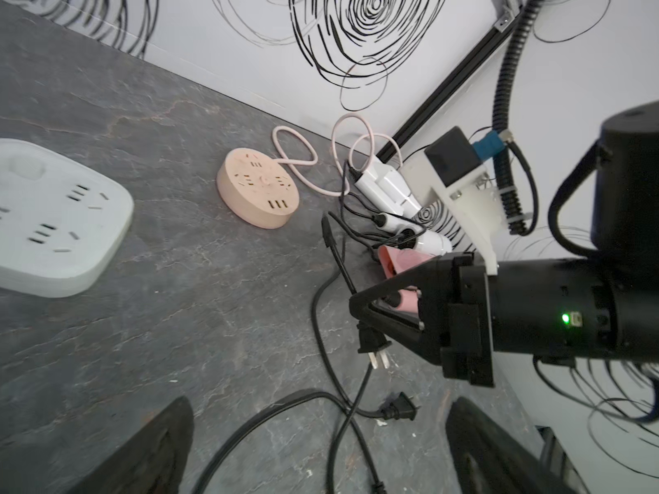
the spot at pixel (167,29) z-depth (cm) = 40.6
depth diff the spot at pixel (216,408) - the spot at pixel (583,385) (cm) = -33.4
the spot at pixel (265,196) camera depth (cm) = 35.1
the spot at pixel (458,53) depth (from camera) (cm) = 67.4
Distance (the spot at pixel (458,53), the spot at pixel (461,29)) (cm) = 5.7
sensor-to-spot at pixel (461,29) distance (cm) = 62.3
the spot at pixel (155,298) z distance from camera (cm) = 23.2
